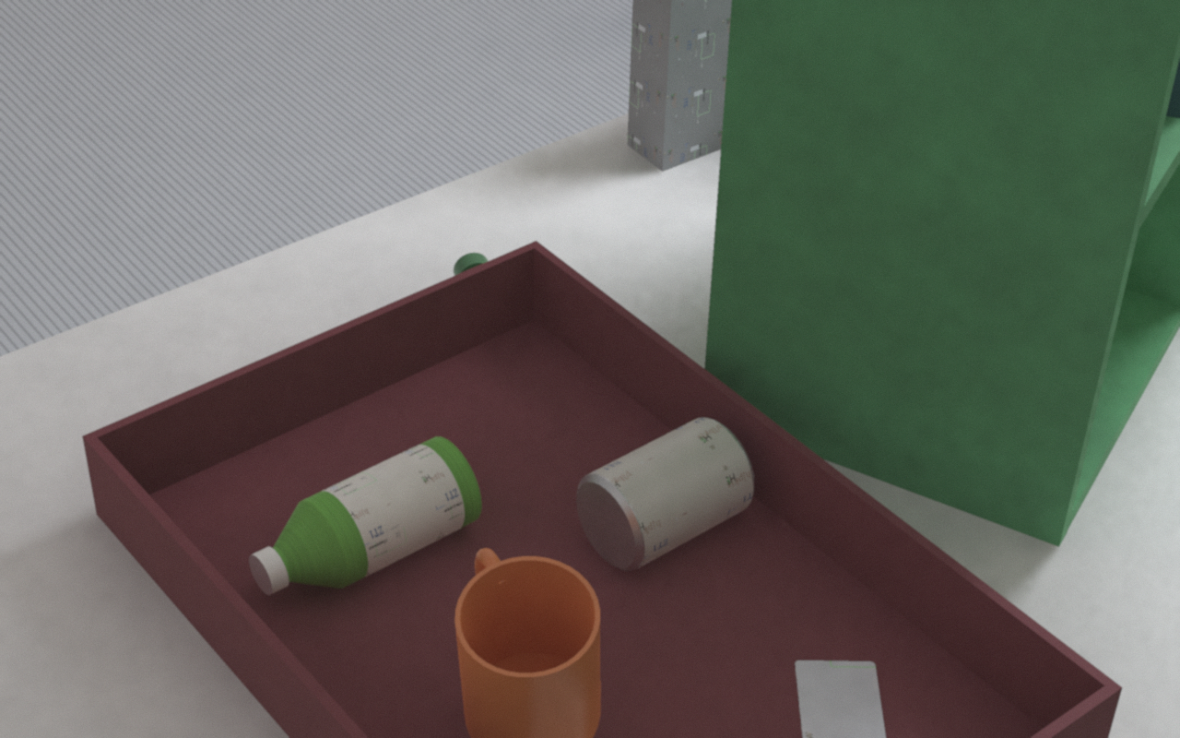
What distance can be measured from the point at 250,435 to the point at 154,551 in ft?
0.505

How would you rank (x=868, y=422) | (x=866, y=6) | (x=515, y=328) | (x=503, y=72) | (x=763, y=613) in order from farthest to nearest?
1. (x=503, y=72)
2. (x=515, y=328)
3. (x=868, y=422)
4. (x=763, y=613)
5. (x=866, y=6)

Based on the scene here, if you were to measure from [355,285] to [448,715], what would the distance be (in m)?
0.486

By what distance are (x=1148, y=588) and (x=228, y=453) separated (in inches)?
26.62

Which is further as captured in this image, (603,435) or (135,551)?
(603,435)

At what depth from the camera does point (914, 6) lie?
4.092 ft

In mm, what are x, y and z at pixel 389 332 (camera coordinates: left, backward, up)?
(154, -1521, 28)

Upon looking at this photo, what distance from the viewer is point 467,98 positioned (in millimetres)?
3539

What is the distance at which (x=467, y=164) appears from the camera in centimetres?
336.9

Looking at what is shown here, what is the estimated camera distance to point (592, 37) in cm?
372.1

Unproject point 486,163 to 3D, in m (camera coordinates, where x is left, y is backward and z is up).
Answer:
(0.177, -3.373, 0.350)

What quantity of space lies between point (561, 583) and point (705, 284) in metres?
0.515

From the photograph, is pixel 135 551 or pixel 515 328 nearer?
pixel 135 551

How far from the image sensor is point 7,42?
365.8 centimetres

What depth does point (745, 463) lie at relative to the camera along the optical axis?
4.587ft

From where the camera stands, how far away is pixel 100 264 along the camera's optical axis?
312.1cm

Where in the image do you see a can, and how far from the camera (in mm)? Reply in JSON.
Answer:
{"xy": [665, 493], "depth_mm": 1363}

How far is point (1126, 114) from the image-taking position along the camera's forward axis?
1215mm
